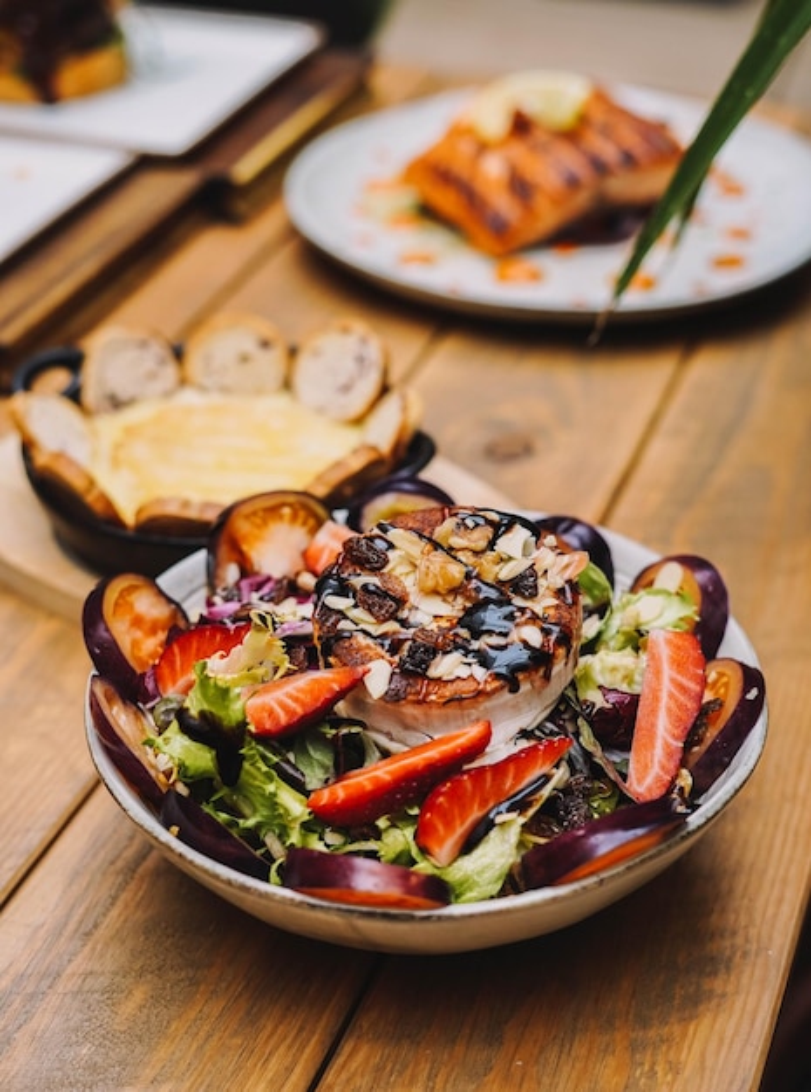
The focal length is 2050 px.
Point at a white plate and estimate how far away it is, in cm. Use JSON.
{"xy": [452, 918], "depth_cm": 62.1}
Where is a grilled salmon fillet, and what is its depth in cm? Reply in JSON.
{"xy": [545, 175], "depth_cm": 108.6}
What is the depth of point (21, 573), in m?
0.83
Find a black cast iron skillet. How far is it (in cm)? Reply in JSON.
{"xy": [103, 534], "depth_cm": 80.1}
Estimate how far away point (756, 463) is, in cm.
93.3
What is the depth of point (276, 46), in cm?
130.1
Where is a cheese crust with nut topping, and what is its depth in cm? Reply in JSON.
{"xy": [450, 621], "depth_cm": 67.5}
